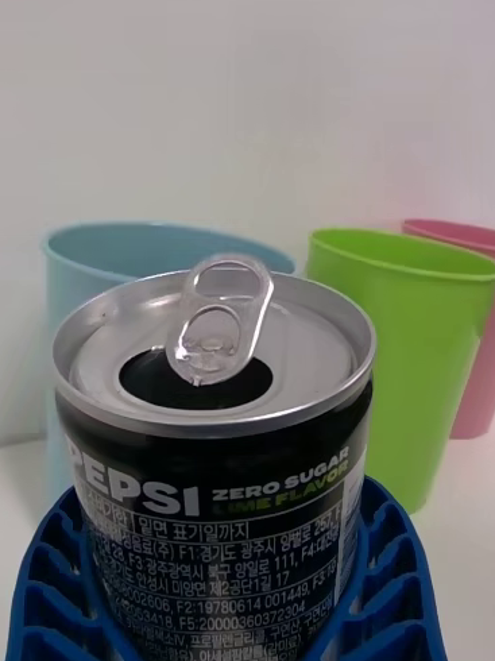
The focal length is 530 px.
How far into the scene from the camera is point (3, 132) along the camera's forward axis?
389mm

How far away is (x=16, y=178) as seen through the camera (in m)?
0.406

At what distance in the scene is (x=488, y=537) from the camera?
45.7 cm

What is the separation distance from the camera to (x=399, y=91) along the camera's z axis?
1.920 ft

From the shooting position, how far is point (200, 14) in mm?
436

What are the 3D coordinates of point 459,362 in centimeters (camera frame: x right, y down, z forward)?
(16.5, 2.4, 42.1)

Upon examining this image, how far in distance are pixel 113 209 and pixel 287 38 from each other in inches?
9.16

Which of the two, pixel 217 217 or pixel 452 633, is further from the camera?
pixel 217 217

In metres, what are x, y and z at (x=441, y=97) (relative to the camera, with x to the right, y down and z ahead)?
(0.231, -0.278, 0.623)

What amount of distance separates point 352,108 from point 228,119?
6.09 inches

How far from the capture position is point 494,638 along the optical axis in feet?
1.191

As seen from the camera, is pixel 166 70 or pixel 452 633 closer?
pixel 452 633

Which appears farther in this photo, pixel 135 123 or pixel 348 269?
pixel 135 123

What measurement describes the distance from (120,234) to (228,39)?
212 millimetres

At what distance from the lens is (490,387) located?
58.5 cm

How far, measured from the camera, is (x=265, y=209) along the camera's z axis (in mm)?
544

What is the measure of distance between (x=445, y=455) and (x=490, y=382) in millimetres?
92
